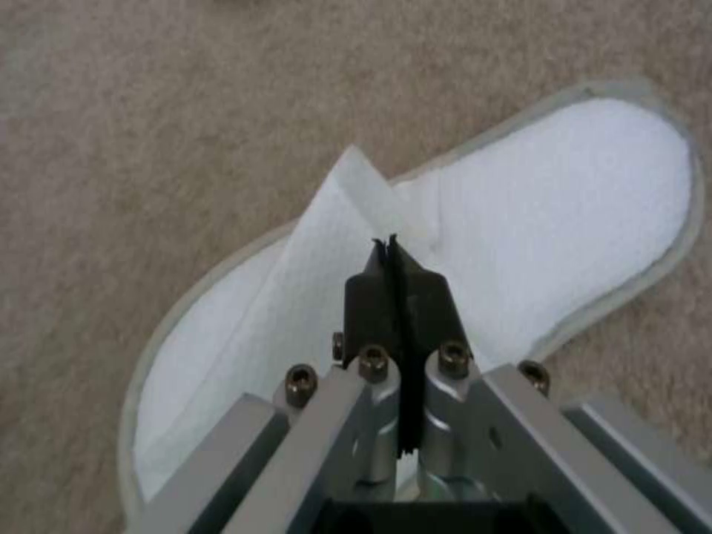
Weighing the floor at (593, 345) against the spot at pixel (503, 87) for camera distance, the nearer is the floor at (593, 345).
Seen from the camera, of the spot at pixel (549, 457) and the spot at pixel (663, 39) the further one is the spot at pixel (663, 39).
Looking at the spot at pixel (566, 441) and the spot at pixel (30, 64), the camera sits closer to the spot at pixel (566, 441).
From the spot at pixel (173, 288) to the floor at (593, 345) it is 0.212 m.
Relative to the camera, the spot at pixel (173, 288) is deeper than the spot at pixel (171, 354) by 0.035 m.
